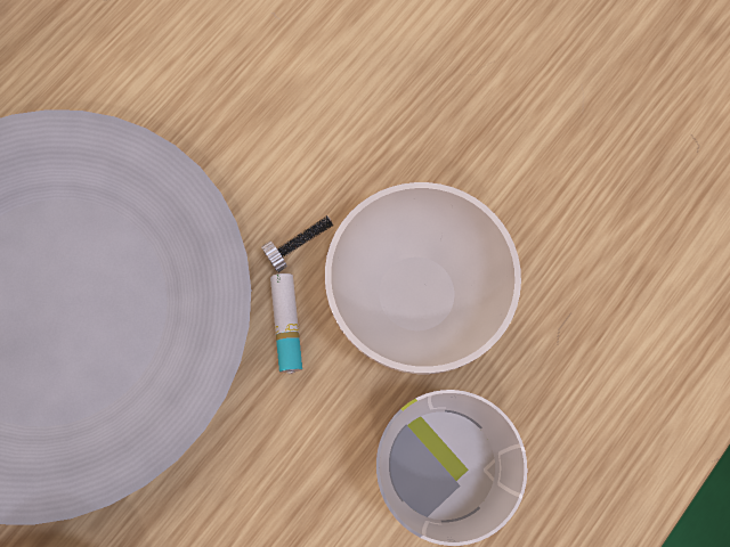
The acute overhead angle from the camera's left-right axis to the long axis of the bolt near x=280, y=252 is 34 deg.
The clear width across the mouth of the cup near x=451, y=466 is 5.6 cm.
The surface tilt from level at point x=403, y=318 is 0 deg.
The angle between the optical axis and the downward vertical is 14 deg.
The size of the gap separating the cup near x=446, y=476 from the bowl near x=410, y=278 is 0.8 cm.
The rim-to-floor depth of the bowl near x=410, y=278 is 3.7 cm.
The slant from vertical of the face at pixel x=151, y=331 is 90 deg.
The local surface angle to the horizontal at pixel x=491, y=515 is 80 deg.
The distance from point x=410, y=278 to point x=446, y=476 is 9.0 cm.
